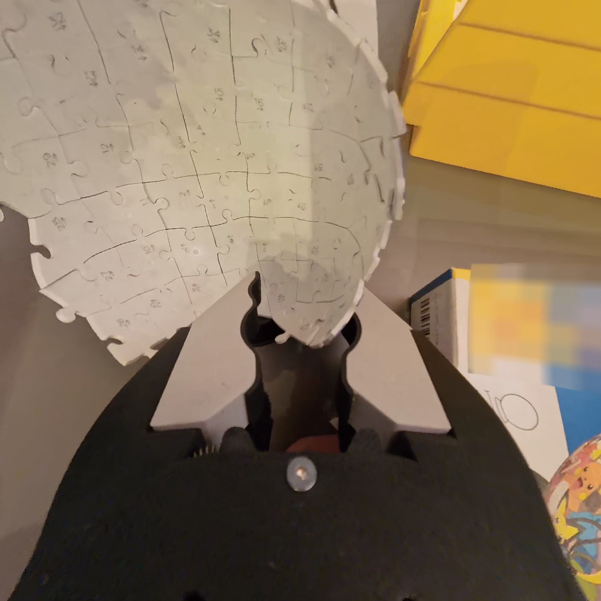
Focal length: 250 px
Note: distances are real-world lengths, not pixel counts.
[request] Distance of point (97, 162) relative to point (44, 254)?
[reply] 11.1 centimetres
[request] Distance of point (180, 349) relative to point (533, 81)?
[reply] 19.6 centimetres
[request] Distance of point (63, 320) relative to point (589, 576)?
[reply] 21.2 centimetres
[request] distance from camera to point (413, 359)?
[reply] 8.1 centimetres
